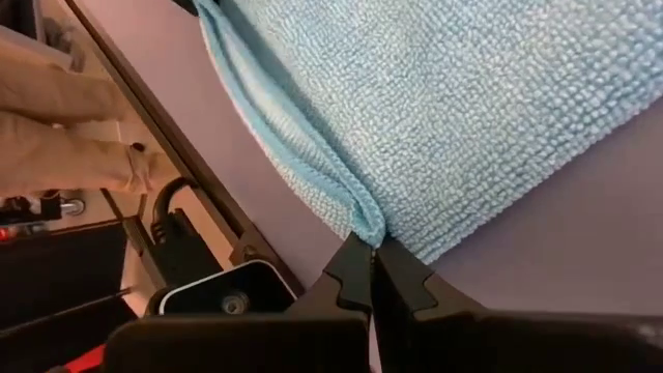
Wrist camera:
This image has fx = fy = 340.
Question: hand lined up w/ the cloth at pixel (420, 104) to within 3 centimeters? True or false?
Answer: false

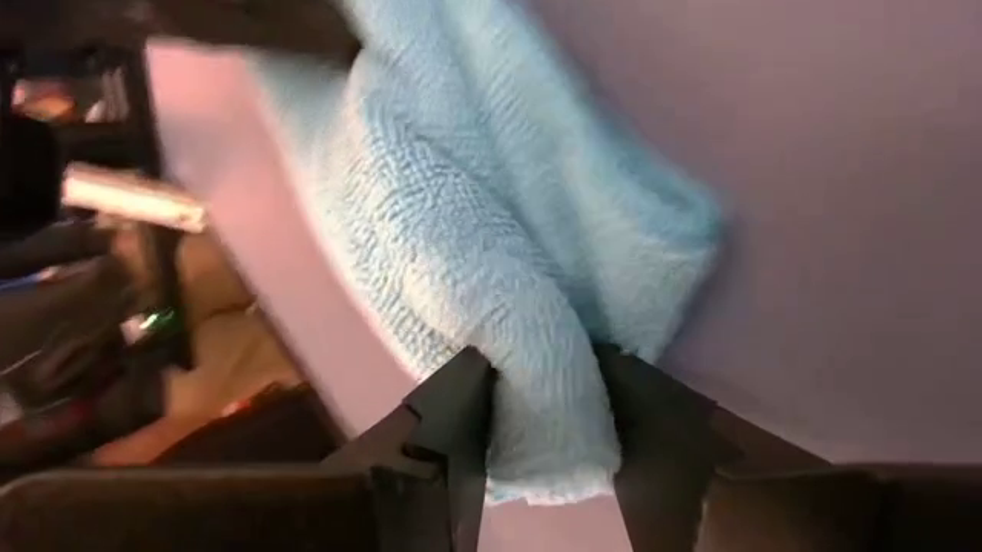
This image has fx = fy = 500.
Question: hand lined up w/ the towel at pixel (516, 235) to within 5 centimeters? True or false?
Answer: true

